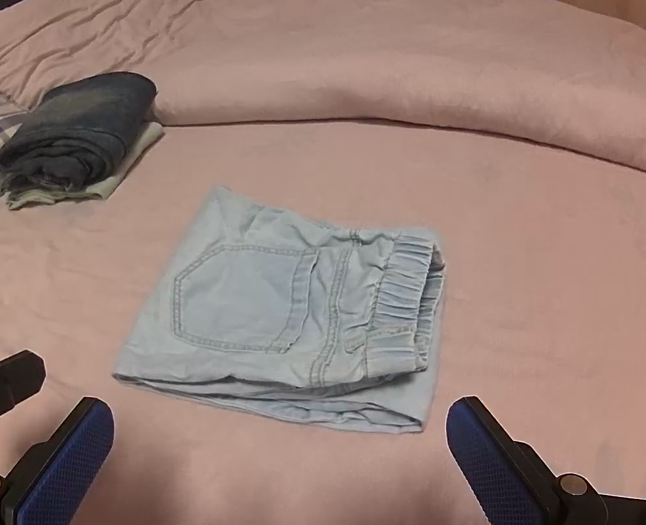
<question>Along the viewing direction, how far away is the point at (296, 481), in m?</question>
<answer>It's 0.219 meters away.</answer>
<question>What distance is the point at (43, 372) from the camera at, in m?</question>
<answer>Estimated at 0.126 meters.</answer>
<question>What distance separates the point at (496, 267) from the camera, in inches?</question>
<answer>It's about 13.0 inches away.</answer>
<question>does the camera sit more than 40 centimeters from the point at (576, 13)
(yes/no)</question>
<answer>yes</answer>
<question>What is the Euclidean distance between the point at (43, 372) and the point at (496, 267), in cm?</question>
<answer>I get 33.4 centimeters.</answer>
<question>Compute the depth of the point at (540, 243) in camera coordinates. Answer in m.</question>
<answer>0.345 meters.</answer>
